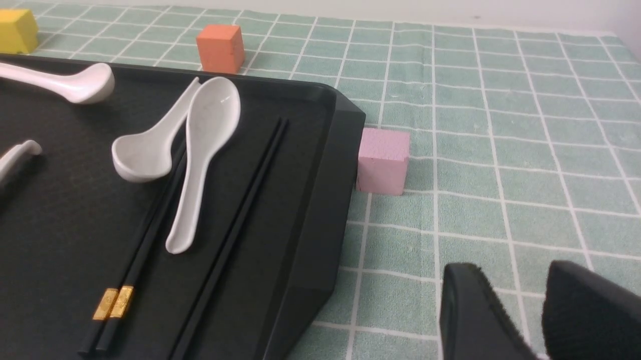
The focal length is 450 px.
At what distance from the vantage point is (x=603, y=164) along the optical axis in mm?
369

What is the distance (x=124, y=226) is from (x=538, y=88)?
1.311ft

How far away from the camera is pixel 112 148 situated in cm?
32.6

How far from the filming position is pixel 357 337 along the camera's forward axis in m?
0.258

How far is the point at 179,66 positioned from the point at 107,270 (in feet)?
0.937

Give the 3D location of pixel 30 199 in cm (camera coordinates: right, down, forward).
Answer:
(-22.4, 0.9, 34.1)

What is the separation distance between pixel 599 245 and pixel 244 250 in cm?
23.7

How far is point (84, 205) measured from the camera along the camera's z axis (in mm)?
334

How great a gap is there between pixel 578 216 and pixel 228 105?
28.8 cm

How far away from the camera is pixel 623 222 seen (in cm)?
32.0

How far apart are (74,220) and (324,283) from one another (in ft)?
0.633

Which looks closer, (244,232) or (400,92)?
(244,232)

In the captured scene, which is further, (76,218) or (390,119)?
(390,119)

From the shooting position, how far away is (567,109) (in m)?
0.429

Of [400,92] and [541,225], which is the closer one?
[541,225]

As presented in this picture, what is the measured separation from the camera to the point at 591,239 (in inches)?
12.17

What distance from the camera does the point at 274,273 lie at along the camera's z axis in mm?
287

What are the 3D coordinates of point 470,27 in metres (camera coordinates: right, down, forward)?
(0.178, -0.203, 0.575)

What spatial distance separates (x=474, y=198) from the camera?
34.2 centimetres

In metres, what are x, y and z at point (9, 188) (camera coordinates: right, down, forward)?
(-0.245, 0.000, 0.349)

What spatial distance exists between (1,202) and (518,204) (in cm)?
38.2
